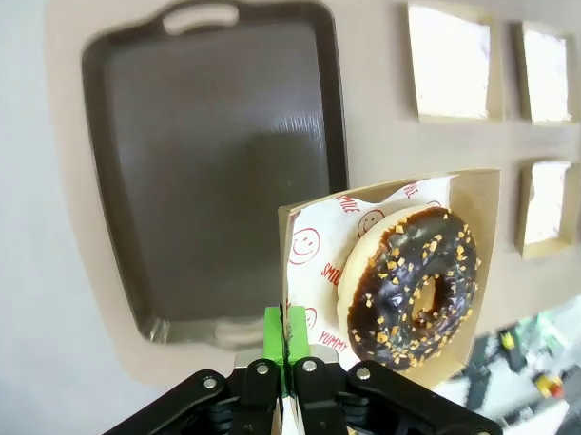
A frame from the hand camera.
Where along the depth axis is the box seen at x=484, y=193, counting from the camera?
Close to 16 cm.

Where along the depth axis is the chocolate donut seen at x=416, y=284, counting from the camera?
Close to 15 cm.

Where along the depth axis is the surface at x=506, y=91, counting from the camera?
Close to 39 cm.

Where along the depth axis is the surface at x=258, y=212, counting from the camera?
Close to 40 cm.

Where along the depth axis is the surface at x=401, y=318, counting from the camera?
Close to 16 cm.

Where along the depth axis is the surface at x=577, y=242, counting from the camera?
Close to 48 cm.

